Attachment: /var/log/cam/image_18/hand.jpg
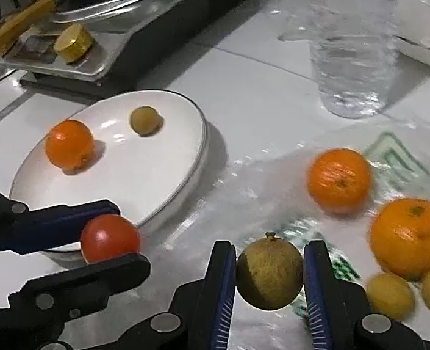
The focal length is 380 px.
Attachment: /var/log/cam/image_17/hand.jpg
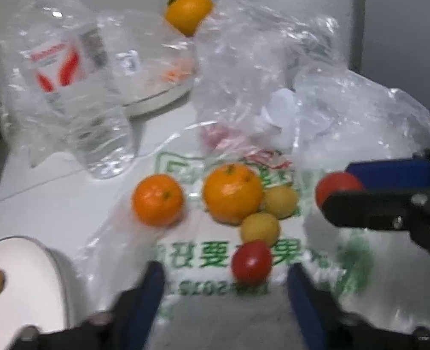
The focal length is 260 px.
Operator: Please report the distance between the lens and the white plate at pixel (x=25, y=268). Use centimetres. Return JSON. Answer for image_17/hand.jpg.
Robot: {"estimate_cm": 17.0}
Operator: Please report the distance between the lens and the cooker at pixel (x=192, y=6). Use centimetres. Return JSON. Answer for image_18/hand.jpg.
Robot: {"estimate_cm": 41.7}
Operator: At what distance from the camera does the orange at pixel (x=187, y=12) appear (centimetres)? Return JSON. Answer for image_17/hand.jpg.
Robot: {"estimate_cm": 40.9}
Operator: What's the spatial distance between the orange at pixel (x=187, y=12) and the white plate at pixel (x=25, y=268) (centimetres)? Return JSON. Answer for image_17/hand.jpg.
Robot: {"estimate_cm": 45.7}
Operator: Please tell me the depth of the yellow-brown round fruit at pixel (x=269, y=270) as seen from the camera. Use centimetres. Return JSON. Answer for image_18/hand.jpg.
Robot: {"estimate_cm": 11.7}
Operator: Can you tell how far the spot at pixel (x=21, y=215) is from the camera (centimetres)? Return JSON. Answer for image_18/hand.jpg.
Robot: {"estimate_cm": 15.5}
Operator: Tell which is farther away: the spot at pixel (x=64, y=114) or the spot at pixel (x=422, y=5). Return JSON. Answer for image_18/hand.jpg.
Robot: {"estimate": "spot at pixel (x=64, y=114)"}
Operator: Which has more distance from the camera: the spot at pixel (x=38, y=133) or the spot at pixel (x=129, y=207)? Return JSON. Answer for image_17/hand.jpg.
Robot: {"estimate": "spot at pixel (x=38, y=133)"}
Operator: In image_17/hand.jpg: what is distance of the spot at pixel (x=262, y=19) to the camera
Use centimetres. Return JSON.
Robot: {"estimate_cm": 20.1}
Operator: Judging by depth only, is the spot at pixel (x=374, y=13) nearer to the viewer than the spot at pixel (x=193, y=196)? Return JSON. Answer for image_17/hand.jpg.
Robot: {"estimate": false}
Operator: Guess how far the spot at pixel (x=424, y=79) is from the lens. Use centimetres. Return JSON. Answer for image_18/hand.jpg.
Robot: {"estimate_cm": 30.1}
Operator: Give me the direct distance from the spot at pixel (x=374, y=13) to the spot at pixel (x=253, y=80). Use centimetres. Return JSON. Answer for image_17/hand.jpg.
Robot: {"estimate_cm": 44.7}
